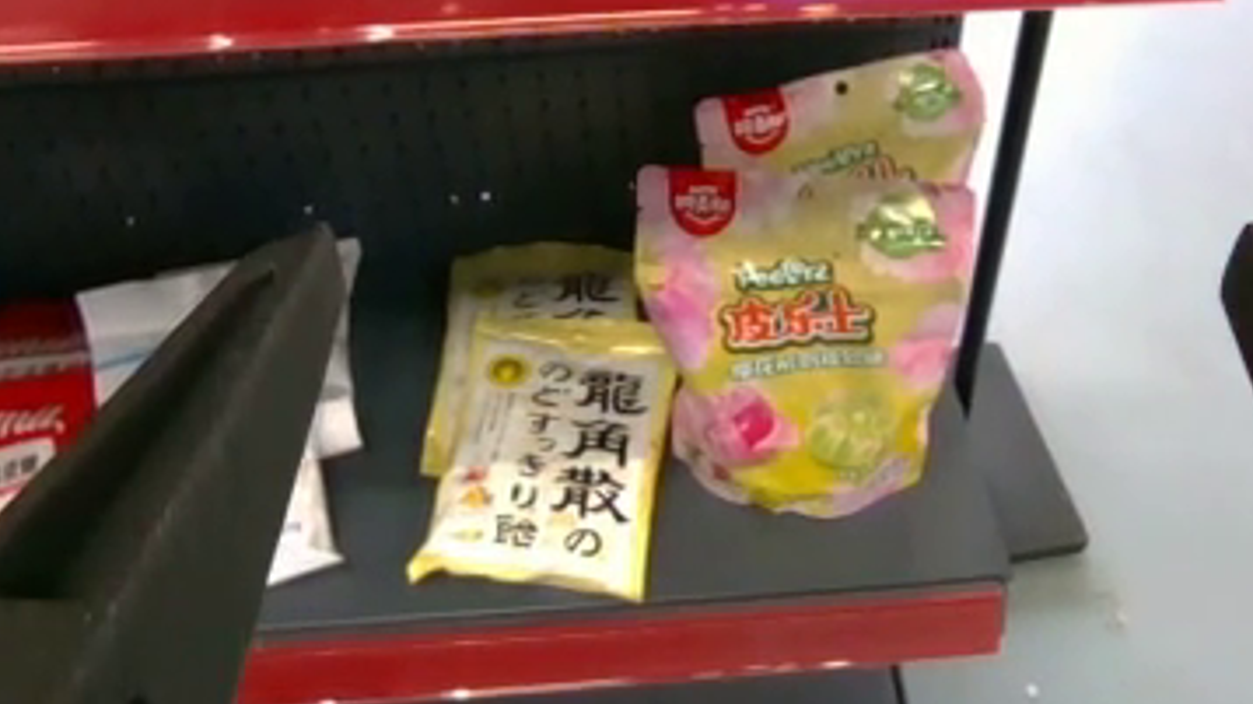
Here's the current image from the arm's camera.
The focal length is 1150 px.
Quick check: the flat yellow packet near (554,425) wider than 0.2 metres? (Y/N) N.
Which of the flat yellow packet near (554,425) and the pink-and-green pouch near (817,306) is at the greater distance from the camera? The flat yellow packet sits farther back.
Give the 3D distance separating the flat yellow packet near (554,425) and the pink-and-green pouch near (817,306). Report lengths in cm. ~18.6 centimetres
